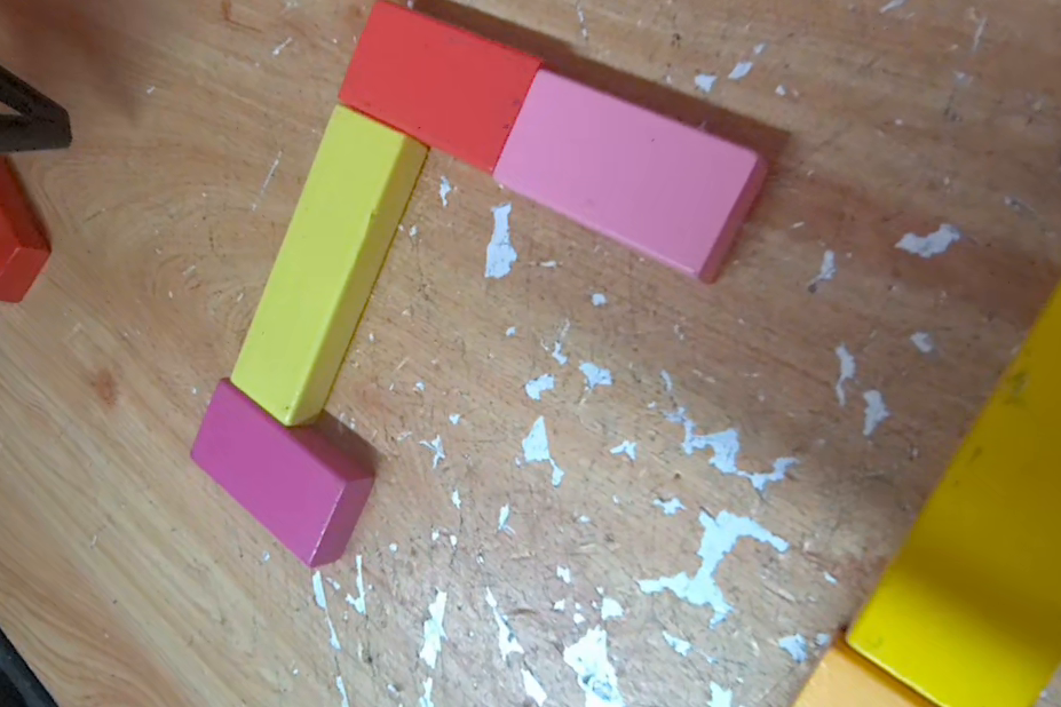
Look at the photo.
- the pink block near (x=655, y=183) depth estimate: 7 inches
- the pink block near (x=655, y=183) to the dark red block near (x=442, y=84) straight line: 3 inches
